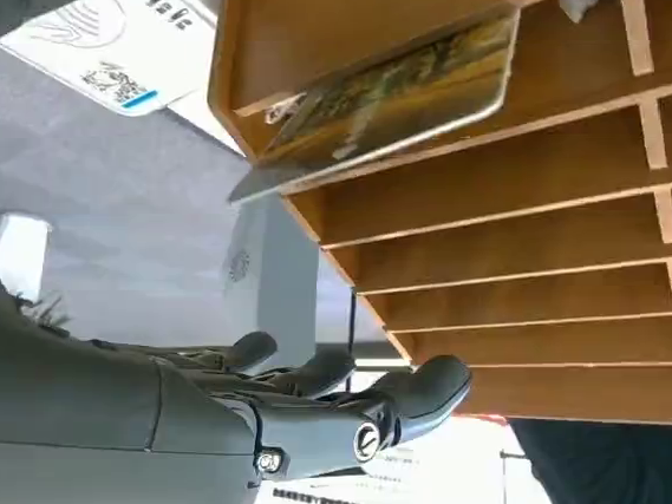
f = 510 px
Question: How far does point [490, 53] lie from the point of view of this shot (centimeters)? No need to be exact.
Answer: Point [490, 53] appears at a camera distance of 9cm.

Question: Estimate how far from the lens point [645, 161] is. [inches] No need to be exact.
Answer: The camera sees point [645, 161] at a depth of 5in.

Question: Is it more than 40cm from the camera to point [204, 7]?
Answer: nope

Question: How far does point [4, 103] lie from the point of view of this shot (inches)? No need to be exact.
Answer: The estimated depth of point [4, 103] from the camera is 63in.

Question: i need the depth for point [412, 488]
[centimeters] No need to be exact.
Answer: In this image, the depth of point [412, 488] is roughly 489cm.

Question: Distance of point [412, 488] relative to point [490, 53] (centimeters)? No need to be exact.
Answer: Point [490, 53] and point [412, 488] sit about 537cm from each other.

